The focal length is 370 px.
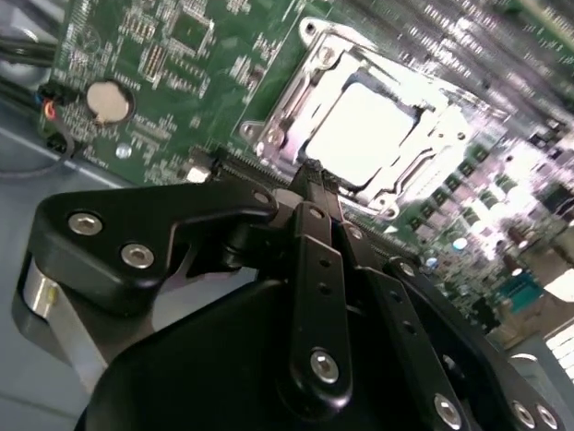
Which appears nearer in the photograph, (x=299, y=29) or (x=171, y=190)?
(x=171, y=190)

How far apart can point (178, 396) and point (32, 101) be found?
20.7 centimetres

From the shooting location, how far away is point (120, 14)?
0.161 meters

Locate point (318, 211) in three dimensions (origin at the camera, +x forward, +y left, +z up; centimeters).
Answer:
(12.3, -1.1, 0.1)

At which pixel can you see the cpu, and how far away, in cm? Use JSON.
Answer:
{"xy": [364, 132], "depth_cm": 18.0}

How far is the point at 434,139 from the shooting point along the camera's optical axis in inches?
7.30

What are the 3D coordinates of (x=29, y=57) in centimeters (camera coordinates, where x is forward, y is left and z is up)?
(18.0, 12.9, 7.9)

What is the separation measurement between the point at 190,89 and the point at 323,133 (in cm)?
6.9

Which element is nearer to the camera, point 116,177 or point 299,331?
point 299,331

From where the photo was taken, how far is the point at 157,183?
0.207 meters

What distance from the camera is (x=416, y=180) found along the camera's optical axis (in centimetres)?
20.2

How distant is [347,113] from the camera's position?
175 mm

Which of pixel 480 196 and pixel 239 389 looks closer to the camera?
pixel 239 389

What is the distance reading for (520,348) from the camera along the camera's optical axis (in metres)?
0.229

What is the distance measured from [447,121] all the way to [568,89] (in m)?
0.055

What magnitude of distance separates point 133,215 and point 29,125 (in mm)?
163

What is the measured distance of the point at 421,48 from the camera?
164 mm

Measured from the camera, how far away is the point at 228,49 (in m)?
0.168
